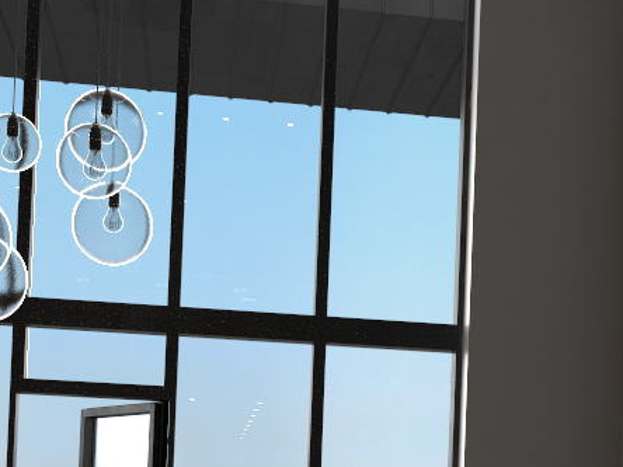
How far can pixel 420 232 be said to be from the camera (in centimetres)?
760

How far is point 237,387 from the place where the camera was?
7.28 meters

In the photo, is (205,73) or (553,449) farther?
(205,73)

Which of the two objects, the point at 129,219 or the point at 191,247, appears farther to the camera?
the point at 191,247

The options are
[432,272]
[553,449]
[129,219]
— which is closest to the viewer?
[129,219]

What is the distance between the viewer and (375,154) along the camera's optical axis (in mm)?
7687

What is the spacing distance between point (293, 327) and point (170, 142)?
1.31 meters

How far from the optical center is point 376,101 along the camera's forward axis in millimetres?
7763

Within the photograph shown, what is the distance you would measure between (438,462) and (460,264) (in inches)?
47.1

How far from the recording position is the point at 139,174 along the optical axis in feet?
24.7

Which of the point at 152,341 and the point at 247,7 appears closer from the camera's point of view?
the point at 152,341

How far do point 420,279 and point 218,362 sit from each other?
4.34 feet

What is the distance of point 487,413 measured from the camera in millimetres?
7111

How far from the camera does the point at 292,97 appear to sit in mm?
7717

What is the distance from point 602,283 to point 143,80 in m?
2.96

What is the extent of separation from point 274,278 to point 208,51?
1394mm

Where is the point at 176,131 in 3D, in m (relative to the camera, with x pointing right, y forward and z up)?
(-0.78, 7.49, 0.57)

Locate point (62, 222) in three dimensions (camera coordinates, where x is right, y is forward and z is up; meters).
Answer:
(-1.44, 7.40, 0.05)

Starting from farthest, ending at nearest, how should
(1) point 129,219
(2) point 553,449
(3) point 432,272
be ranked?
(3) point 432,272, (2) point 553,449, (1) point 129,219

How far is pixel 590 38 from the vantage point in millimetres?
7706

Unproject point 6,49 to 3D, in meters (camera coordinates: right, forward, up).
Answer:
(-1.75, 7.61, 1.02)

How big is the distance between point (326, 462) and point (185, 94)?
2284 millimetres

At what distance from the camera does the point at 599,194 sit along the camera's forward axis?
749 cm
